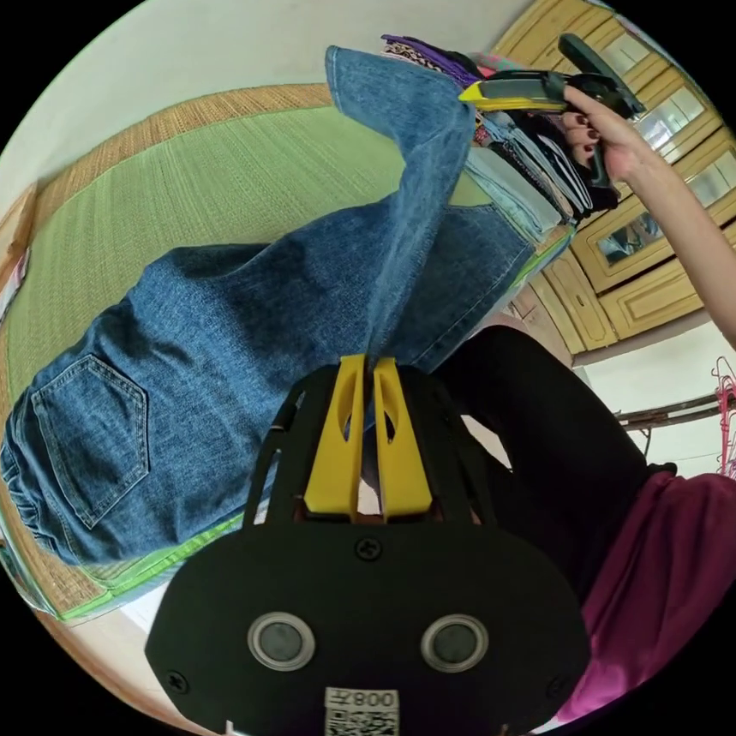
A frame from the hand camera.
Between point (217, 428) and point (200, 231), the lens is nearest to point (217, 428).
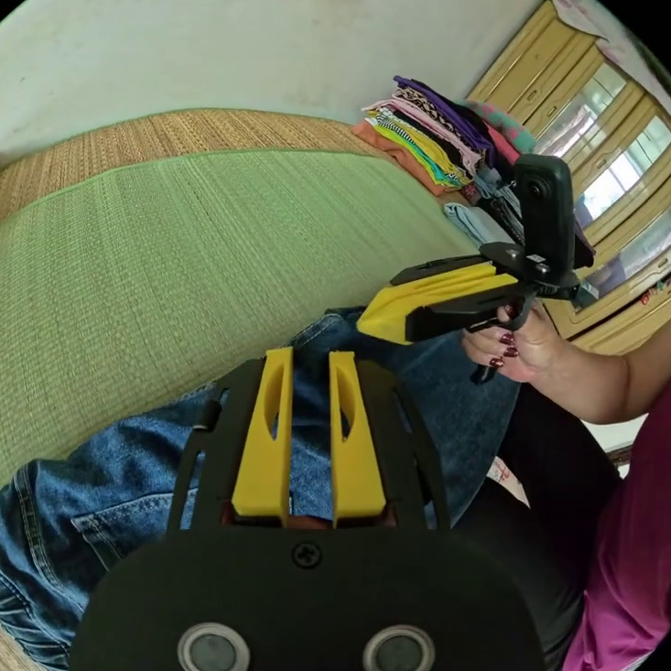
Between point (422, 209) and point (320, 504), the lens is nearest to point (320, 504).
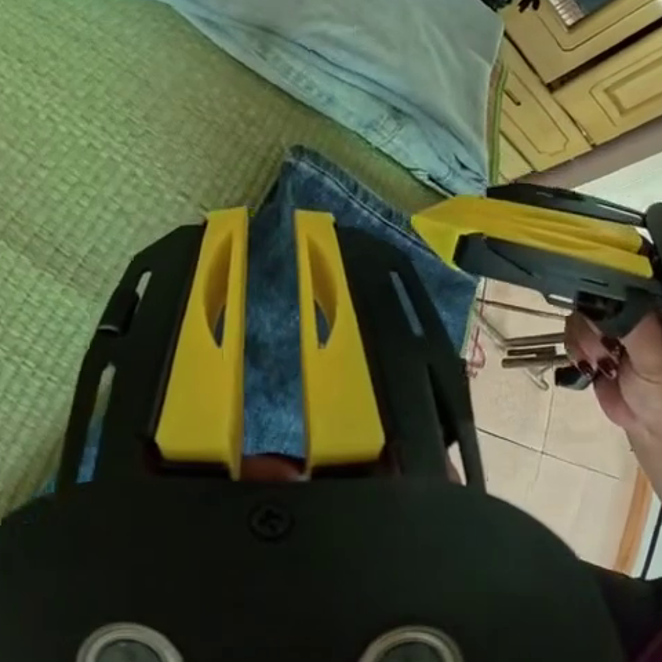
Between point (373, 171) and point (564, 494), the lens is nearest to point (373, 171).
